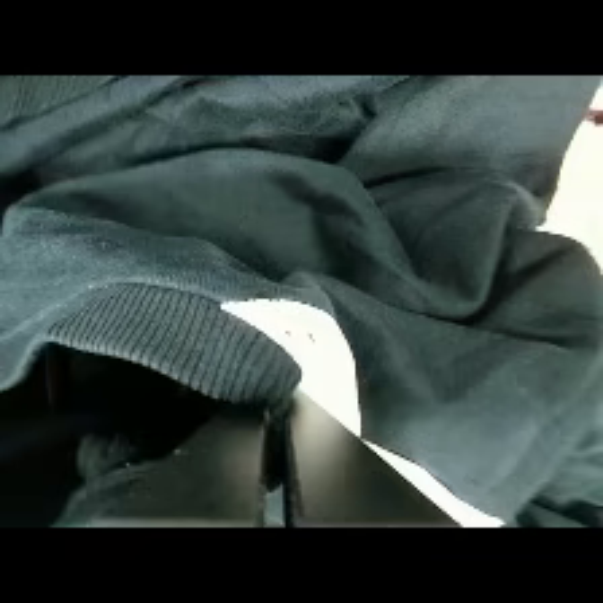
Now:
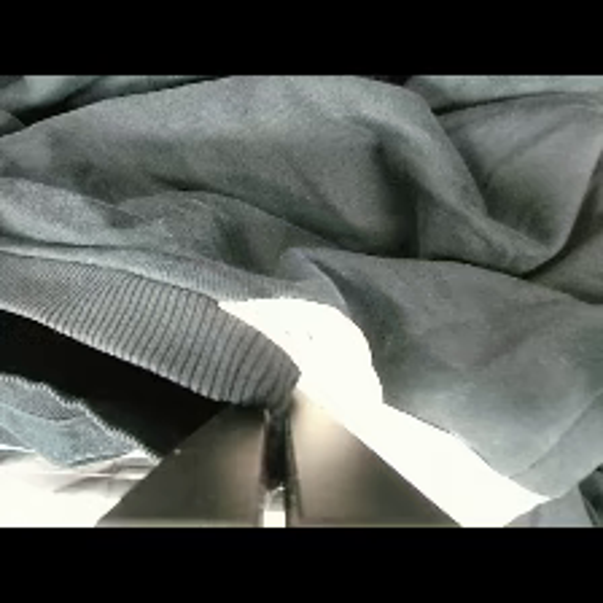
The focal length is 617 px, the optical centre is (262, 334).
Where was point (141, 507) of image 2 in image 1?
on the gripper
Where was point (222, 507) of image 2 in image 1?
on the gripper
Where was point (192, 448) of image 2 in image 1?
on the gripper
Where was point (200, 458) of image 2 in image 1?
on the gripper
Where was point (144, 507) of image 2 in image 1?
on the gripper
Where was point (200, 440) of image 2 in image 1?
on the gripper
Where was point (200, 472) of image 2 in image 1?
on the gripper
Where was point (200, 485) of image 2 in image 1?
on the gripper
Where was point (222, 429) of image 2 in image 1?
on the gripper
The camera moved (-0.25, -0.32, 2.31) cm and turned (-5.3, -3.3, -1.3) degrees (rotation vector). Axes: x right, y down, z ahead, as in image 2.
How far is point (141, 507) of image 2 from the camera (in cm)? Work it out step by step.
Match in image 1: it moves with the camera, so can't triangulate
Depth ≈ 9.8 cm
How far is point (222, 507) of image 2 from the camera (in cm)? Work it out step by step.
Match in image 1: it moves with the camera, so can't triangulate
Depth ≈ 9.8 cm
